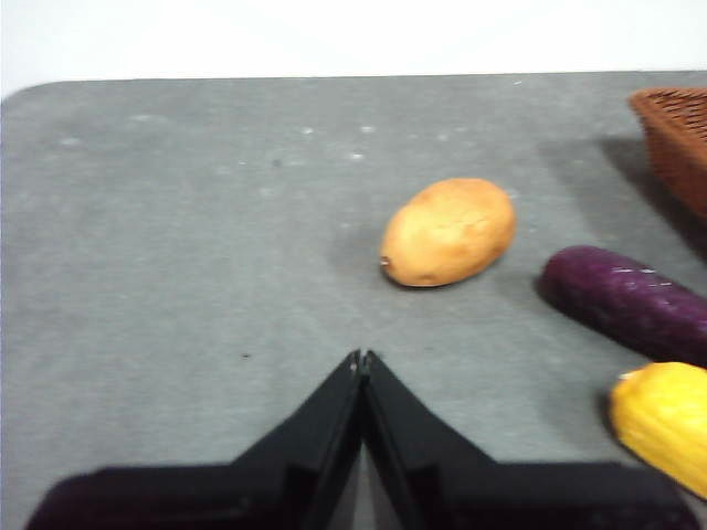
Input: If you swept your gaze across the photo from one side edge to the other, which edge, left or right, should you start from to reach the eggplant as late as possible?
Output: Left
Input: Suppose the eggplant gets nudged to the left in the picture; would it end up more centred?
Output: Yes
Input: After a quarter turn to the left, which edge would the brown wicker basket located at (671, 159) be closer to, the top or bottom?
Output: Top
